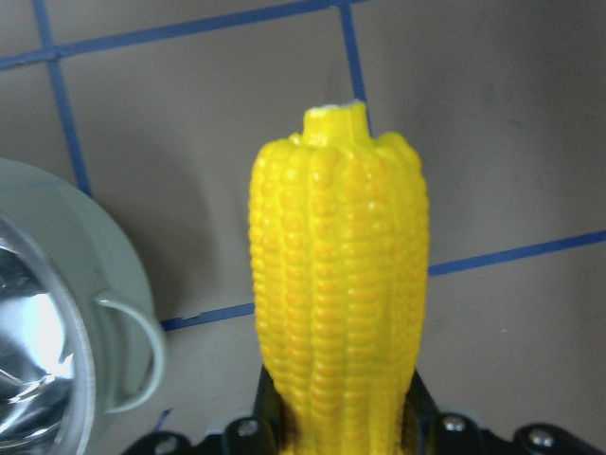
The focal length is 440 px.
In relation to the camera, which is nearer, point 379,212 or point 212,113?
point 379,212

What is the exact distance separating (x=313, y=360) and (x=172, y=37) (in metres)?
0.32

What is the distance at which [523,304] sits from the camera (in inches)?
15.89

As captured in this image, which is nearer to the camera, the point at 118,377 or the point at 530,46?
the point at 118,377

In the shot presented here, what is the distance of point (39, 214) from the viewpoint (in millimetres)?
267

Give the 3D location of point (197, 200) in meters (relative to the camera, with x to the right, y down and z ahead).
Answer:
(-0.090, -0.024, 0.372)

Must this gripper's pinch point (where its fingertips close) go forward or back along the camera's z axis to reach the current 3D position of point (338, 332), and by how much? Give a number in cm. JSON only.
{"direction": "back", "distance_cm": 4.4}

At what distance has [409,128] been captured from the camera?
14.75 inches

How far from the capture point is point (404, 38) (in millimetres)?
364

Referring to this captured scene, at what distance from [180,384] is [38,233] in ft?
0.66

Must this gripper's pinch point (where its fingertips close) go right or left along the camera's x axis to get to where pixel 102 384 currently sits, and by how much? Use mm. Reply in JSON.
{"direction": "left", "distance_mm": 131}

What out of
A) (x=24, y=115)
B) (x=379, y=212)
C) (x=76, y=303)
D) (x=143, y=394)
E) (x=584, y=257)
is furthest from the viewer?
(x=584, y=257)

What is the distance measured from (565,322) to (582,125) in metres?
0.18

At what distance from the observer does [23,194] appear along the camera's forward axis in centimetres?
27.5

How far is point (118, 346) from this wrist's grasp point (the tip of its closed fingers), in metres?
0.17

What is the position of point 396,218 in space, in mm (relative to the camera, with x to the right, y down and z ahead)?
(23, -3, 111)

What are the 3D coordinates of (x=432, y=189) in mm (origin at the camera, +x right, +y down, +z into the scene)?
(112, -35, 384)

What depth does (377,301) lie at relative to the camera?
115 millimetres

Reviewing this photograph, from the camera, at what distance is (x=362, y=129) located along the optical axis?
11.7 centimetres

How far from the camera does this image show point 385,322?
0.12 meters

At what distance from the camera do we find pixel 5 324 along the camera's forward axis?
33.4cm

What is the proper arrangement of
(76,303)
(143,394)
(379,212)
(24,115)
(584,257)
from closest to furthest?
(379,212), (76,303), (143,394), (24,115), (584,257)

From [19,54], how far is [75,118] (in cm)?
6.4

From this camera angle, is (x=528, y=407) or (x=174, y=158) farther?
(x=528, y=407)

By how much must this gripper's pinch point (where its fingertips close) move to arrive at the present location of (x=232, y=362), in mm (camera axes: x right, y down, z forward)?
(-77, 62, 233)

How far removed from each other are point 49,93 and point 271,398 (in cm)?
33.6
